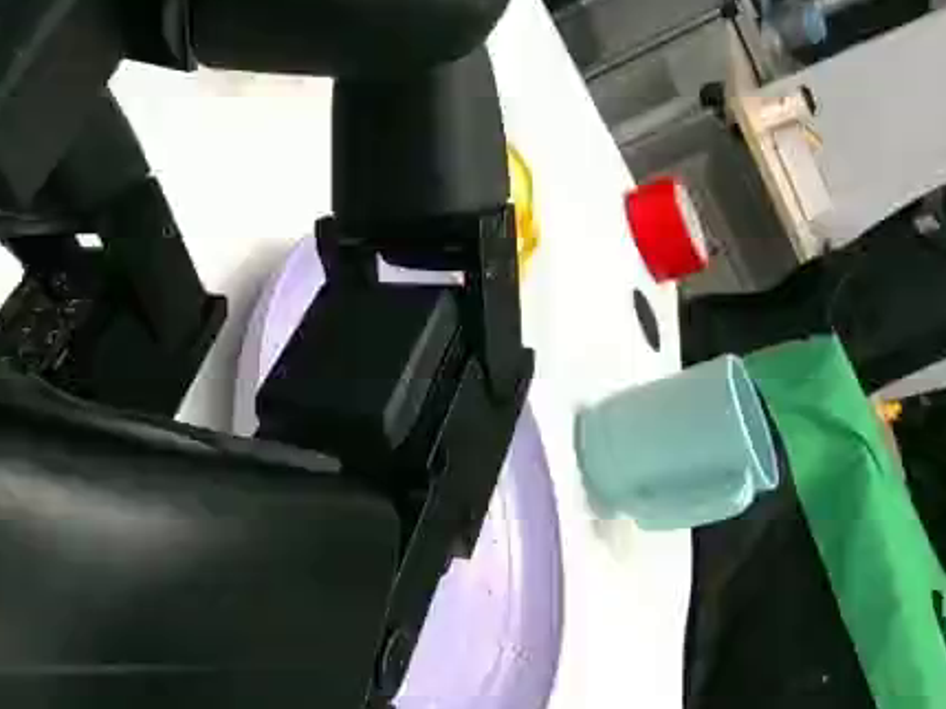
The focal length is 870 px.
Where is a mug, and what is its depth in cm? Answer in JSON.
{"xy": [674, 443], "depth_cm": 46.3}
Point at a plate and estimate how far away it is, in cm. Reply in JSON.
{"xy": [498, 663], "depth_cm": 32.9}
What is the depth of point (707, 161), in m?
2.061
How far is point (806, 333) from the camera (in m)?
1.489
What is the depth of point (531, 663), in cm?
33.1
